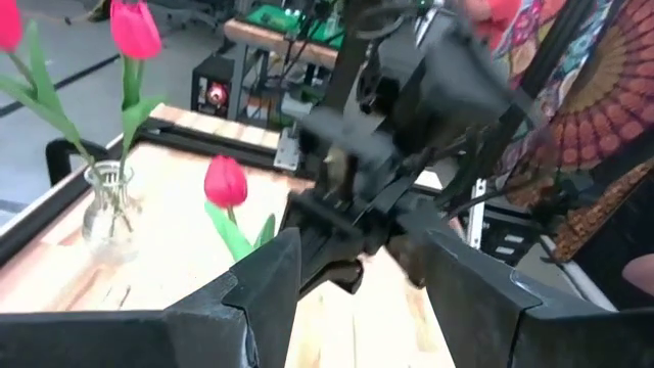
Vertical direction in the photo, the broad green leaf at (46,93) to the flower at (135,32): up.
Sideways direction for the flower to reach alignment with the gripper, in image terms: right.
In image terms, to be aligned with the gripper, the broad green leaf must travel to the right.
